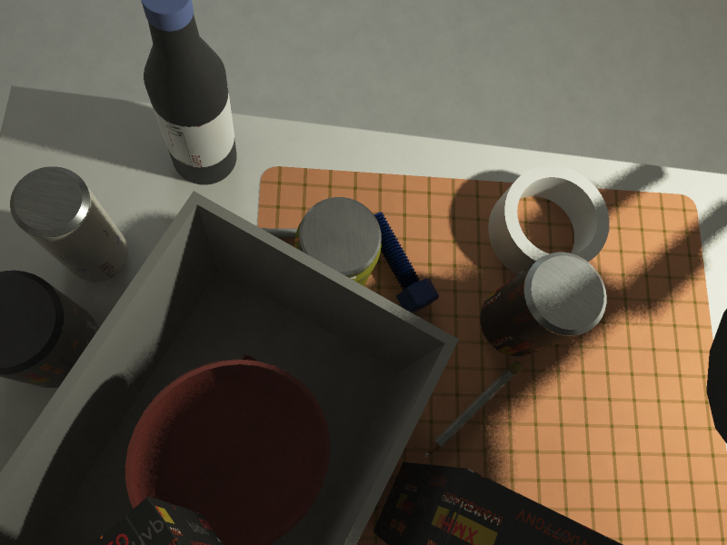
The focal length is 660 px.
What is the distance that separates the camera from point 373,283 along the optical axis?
61.0 centimetres

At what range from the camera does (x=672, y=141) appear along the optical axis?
1.688 metres

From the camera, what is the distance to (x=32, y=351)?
1.483ft

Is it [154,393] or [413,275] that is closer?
[154,393]

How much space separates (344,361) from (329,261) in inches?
5.32

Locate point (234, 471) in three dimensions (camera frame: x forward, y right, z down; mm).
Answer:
(475, -94, 144)

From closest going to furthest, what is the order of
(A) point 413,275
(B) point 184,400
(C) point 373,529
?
1. (B) point 184,400
2. (C) point 373,529
3. (A) point 413,275

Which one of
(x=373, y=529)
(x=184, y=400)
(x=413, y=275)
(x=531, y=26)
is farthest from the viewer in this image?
(x=531, y=26)

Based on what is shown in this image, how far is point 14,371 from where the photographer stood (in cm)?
45.0

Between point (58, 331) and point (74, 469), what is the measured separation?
108mm

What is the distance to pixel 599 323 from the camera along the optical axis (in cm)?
62.8

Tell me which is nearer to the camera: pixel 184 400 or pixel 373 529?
pixel 184 400

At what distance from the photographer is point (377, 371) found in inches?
23.06

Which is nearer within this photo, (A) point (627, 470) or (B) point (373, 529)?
(B) point (373, 529)

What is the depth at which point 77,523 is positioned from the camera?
52.4 centimetres

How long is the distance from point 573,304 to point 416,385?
14.3 centimetres

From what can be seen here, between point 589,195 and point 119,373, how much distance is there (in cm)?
43.2

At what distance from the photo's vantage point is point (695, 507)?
1.947 feet

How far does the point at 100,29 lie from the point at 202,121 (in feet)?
4.157

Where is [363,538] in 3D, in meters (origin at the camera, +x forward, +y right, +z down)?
(0.551, 0.000, 0.223)

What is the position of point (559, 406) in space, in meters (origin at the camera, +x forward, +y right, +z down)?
(0.602, 0.179, 0.123)

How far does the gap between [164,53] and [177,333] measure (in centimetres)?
24.2

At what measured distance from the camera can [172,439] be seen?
0.456m
